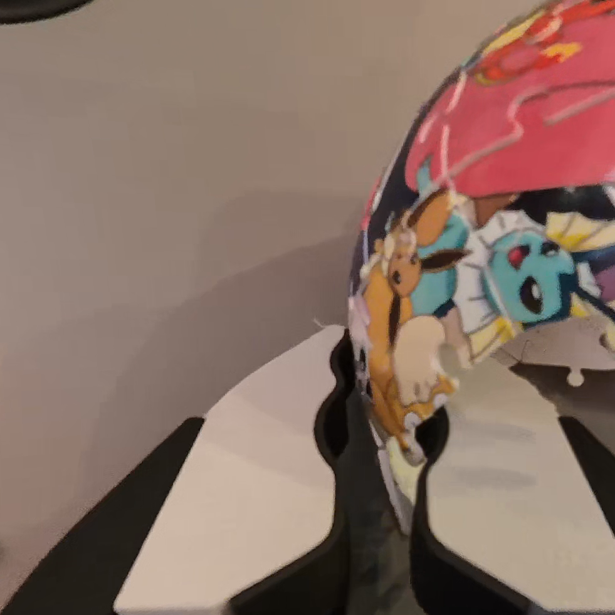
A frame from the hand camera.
### Tell me whether point [201, 610] is closer to the camera than the grey table near [237, 94].
Options: Yes | No
Yes

### Is it point [434, 439] or point [600, 101] that's closer to the camera?
Options: point [434, 439] | point [600, 101]
point [600, 101]

### depth of point [332, 14]
Options: 274 mm | 81 mm | 122 mm | 183 mm
183 mm

### Find the real distance, not the image one, between point [251, 115] and the grey table near [237, 94].
7 mm

### Depth reading at point [188, 523]?
Options: 73 mm | 129 mm
73 mm

### How far off is point [600, 101] from point [201, 610]?
Options: 51 mm | 81 mm
81 mm

### When you look at this picture and think about how far things are from the camera, which would you say is nearer, point [251, 115] or point [451, 502]?
Options: point [251, 115] | point [451, 502]
point [451, 502]

